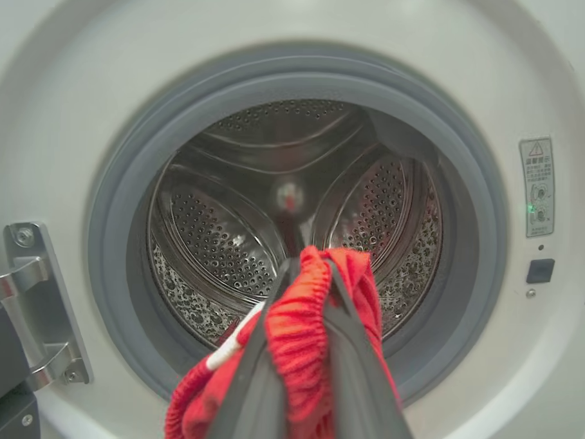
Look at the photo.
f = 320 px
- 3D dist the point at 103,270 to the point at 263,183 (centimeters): 33
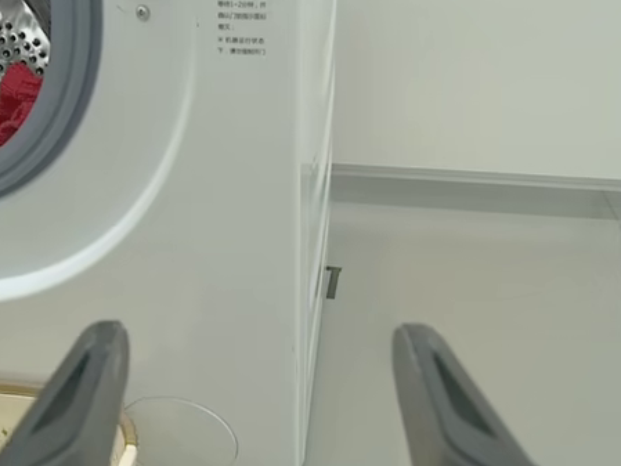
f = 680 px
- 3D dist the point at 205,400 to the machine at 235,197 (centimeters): 19
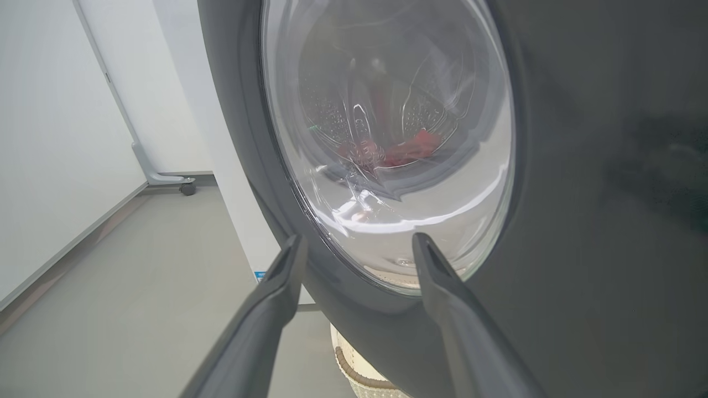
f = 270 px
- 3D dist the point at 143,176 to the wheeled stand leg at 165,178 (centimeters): 8
